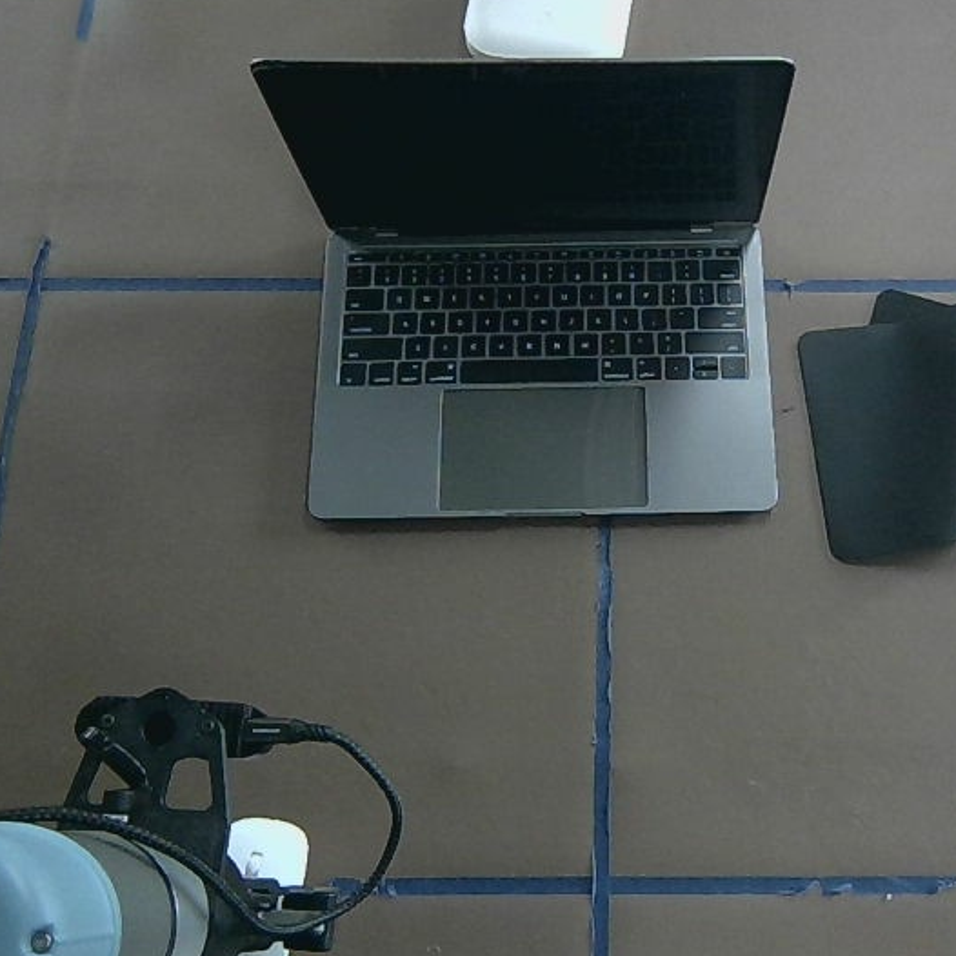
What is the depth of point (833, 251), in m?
0.91
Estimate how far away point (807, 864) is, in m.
0.76
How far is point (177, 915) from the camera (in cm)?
50.0
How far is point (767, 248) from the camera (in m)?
0.90
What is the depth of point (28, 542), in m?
0.82
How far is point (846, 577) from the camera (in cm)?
82.4
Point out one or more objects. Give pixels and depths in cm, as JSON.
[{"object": "grey laptop", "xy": [542, 293], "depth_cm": 89.0}, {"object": "black mouse pad", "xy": [895, 395], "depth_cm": 86.2}]
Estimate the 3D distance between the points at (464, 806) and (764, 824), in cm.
18.1
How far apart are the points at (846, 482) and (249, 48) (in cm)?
55.6
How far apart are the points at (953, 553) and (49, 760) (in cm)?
58.1
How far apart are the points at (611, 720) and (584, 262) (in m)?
0.32
